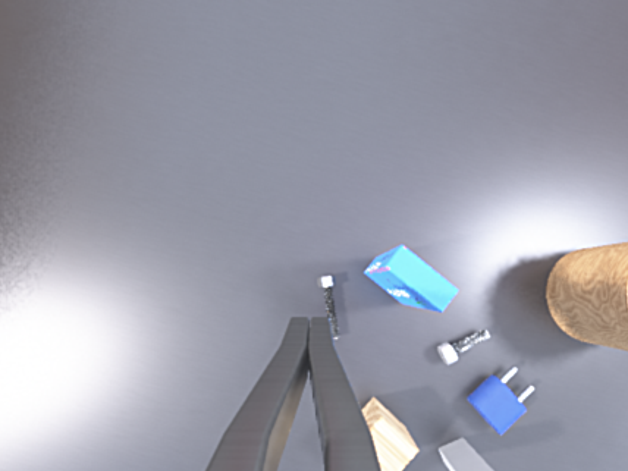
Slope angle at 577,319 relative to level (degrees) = 89 deg
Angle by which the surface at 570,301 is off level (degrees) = 90 deg
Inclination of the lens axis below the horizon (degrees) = 81 deg
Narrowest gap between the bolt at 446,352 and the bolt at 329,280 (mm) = 78 mm
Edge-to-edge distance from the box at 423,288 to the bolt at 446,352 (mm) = 42 mm
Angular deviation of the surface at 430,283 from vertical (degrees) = 90 deg
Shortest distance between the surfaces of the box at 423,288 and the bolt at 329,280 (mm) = 24 mm
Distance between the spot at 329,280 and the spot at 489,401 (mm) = 149 mm
